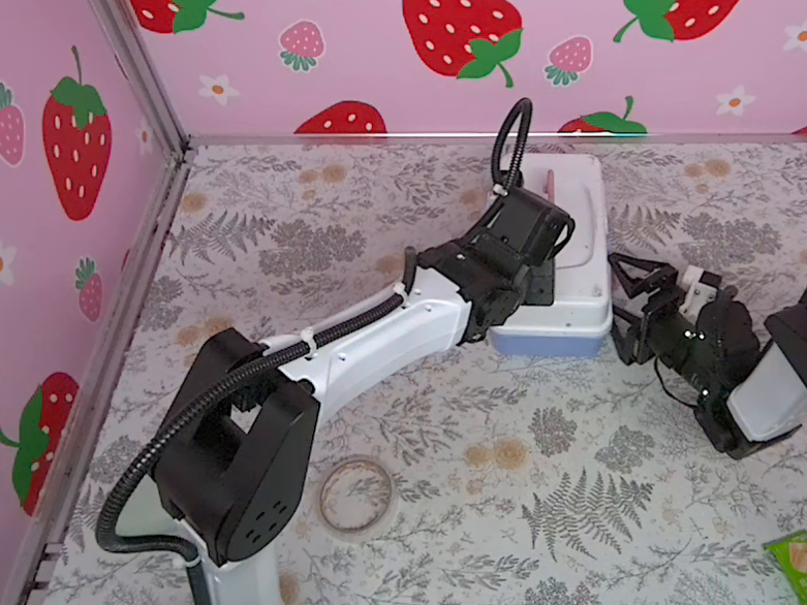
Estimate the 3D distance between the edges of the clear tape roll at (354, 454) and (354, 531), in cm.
8.3
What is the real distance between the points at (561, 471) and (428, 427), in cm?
17.0
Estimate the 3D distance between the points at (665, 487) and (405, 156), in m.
0.640
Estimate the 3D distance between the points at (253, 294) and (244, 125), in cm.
33.7
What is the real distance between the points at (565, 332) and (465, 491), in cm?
22.0
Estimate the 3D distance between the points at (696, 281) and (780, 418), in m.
0.254
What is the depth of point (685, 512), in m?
0.865
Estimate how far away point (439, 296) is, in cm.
61.3
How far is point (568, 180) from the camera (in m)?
1.011
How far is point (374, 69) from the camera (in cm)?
117.6
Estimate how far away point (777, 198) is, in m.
1.169
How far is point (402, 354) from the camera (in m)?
0.587
